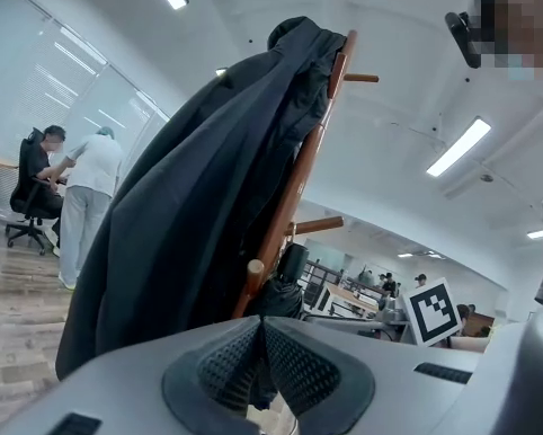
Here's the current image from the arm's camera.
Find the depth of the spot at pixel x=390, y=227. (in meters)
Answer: About 3.190 m.
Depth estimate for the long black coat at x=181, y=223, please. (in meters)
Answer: Somewhere near 0.171 m.
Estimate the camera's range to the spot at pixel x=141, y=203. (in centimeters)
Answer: The camera is 12.9 cm from the spot at pixel x=141, y=203.
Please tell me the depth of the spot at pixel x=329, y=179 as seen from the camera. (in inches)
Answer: I'd estimate 143.9 in.
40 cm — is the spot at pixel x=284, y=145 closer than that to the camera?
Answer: yes
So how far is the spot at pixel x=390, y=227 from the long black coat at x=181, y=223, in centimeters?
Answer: Around 397.7 cm, point to point.
